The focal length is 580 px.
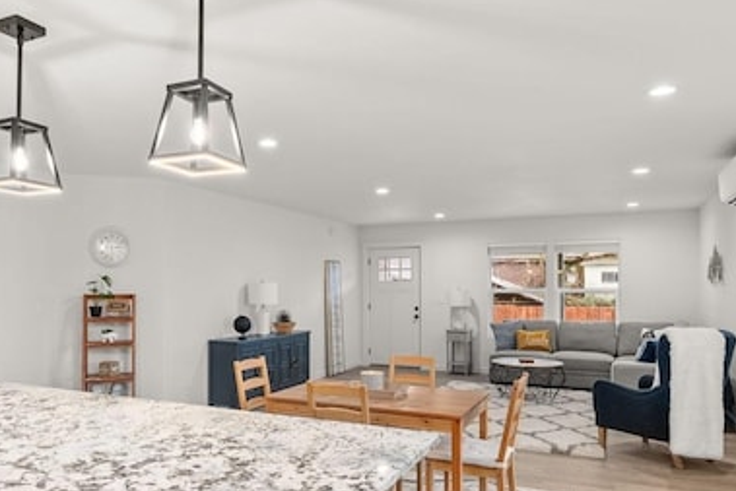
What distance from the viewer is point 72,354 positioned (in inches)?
197

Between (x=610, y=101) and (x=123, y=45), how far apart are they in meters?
2.66

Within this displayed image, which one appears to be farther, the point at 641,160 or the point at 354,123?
the point at 641,160

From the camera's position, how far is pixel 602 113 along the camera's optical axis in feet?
12.5

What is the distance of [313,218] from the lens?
8.46 m

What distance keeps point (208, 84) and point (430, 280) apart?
7.91 meters

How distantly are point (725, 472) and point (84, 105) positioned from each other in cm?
501

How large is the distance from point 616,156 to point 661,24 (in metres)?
2.54

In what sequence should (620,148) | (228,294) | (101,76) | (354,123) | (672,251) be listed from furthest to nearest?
(672,251), (228,294), (620,148), (354,123), (101,76)

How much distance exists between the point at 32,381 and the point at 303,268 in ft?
13.1

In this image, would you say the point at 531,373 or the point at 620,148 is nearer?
the point at 620,148

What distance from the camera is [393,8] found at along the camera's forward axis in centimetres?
234

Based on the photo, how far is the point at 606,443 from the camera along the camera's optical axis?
4966mm

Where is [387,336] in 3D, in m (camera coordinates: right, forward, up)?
(0.30, 9.78, -1.56)

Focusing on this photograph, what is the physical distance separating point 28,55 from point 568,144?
11.8ft

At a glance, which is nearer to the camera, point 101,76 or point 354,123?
point 101,76

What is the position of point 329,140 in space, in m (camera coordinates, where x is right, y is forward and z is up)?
(-0.30, 4.28, 0.74)

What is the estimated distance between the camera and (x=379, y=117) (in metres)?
3.76

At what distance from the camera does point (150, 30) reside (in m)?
2.42

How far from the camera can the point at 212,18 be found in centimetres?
234

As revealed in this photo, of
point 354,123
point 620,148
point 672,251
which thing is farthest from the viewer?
point 672,251

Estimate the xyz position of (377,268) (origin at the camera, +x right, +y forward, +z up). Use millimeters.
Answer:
(134, 10015, -426)

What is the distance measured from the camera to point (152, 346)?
5263 millimetres
